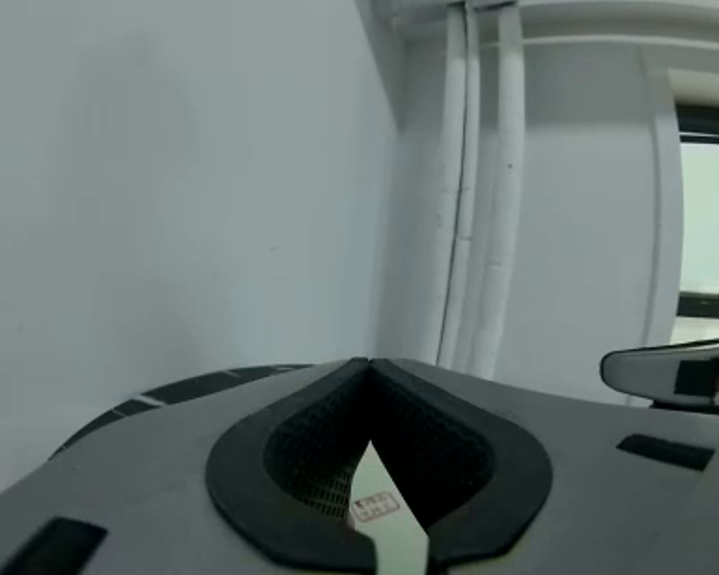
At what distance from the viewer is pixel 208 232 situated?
520mm

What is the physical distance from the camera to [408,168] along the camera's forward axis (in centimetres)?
108.4

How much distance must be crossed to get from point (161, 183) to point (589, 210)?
1219mm

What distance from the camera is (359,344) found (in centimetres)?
114.3

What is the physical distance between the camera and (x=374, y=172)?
98.1 centimetres

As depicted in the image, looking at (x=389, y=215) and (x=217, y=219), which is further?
(x=389, y=215)

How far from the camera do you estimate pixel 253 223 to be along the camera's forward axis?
607 millimetres

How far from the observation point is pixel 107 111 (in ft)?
0.968

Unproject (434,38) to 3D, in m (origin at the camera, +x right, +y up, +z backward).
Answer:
(0.342, 1.080, -0.912)

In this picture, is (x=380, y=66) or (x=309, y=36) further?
(x=380, y=66)

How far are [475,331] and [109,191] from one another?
0.953m

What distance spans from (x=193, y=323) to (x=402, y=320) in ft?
2.640

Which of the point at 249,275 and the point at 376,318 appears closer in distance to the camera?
the point at 249,275

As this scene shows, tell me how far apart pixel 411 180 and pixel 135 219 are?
97.0 centimetres

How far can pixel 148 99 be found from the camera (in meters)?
0.340

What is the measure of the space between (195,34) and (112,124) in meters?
0.239

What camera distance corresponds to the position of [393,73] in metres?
0.948

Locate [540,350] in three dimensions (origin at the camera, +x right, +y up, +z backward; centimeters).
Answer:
(65.5, -25.3, -95.3)

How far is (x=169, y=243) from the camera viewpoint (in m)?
0.459

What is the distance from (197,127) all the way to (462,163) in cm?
74.4

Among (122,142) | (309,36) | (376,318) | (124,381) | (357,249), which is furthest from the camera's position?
(376,318)

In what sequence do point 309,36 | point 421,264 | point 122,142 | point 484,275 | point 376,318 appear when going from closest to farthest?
point 122,142 → point 309,36 → point 484,275 → point 421,264 → point 376,318

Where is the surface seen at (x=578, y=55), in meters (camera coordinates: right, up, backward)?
(0.848, 0.824, -0.667)
